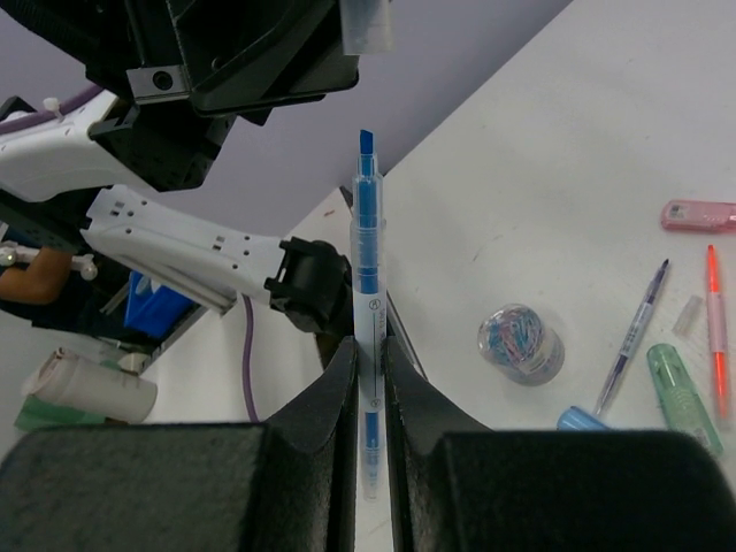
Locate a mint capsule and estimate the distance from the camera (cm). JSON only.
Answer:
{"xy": [679, 396], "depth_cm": 31.7}

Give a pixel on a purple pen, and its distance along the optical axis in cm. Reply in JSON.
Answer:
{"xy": [633, 334], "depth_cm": 36.0}

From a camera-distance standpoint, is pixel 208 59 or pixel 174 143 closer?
pixel 208 59

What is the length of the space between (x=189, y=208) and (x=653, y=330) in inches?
25.87

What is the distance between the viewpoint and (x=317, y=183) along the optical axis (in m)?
0.753

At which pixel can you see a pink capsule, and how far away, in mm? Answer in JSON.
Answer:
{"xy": [698, 215], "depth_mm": 367}

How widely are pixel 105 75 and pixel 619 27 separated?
0.571 meters

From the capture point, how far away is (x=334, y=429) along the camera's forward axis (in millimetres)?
77

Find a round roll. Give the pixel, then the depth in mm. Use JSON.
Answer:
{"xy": [521, 344], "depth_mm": 372}

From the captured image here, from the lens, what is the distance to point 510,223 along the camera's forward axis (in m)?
0.507

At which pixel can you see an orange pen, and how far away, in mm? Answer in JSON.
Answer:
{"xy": [717, 334], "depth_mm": 325}

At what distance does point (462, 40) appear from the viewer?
665mm

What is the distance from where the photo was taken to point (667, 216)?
1.255 feet

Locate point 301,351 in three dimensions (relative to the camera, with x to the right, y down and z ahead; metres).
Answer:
(-0.105, 0.095, 0.631)

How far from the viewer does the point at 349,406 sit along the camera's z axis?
0.093 m

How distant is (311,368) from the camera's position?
1.974 feet

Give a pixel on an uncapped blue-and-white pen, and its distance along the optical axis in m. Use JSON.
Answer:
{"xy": [366, 247], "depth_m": 0.124}

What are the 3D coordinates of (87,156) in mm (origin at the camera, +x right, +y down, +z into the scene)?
(-200, -87, 310)

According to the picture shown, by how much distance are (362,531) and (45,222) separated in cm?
42.1

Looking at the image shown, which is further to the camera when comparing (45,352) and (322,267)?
(45,352)

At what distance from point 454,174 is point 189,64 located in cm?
50.4

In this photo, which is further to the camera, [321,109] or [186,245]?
[321,109]

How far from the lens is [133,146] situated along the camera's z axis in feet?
0.866
